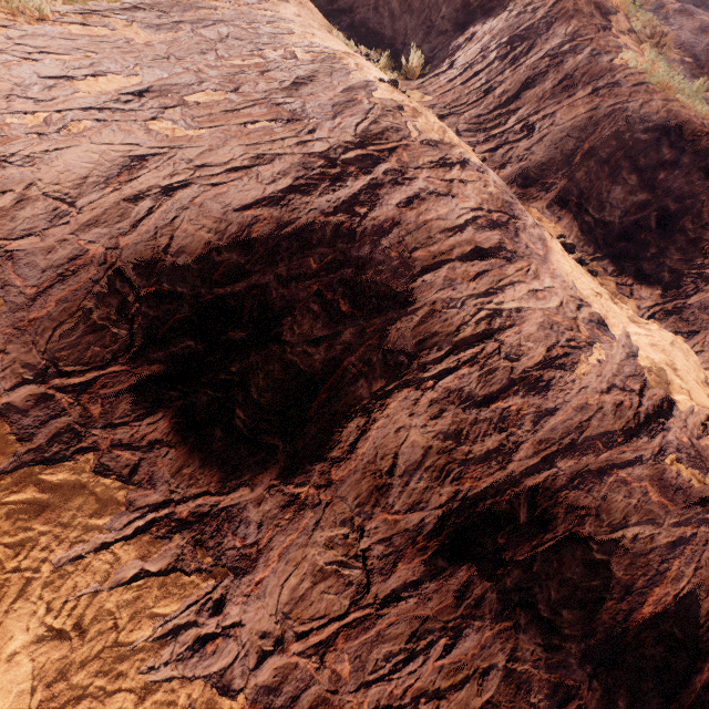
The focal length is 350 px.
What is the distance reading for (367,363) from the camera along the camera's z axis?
349cm

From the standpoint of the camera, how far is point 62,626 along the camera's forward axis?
255cm

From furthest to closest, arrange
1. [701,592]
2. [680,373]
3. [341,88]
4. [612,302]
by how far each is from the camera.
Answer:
[341,88], [612,302], [680,373], [701,592]

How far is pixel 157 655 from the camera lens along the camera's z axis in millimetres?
2703

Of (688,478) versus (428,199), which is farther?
(428,199)

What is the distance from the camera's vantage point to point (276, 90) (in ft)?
15.4

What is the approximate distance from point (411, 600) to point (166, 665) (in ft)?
6.37

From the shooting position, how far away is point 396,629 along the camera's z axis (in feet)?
9.61

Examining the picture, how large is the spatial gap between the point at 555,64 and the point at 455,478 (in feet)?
28.3

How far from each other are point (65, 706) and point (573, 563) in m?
3.81

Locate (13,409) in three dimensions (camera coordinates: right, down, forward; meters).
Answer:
(-2.79, 0.45, 2.91)

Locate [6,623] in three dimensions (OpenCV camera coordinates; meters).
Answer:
(-2.41, 1.85, 2.45)

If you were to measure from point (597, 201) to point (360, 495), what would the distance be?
6892 millimetres

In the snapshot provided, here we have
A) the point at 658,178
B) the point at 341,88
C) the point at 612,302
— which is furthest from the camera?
the point at 658,178

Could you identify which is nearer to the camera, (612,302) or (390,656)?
(390,656)

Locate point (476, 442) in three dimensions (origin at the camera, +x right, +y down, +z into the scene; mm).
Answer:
(1074, 773, 3111)

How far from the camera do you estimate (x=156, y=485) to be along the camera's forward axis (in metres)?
3.13

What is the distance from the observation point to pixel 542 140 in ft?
22.1

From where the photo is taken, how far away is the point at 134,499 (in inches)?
120

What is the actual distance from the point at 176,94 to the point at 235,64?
117 cm

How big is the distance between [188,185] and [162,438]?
8.36ft

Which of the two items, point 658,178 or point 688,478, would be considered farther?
point 658,178

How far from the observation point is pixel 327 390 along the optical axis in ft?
11.4
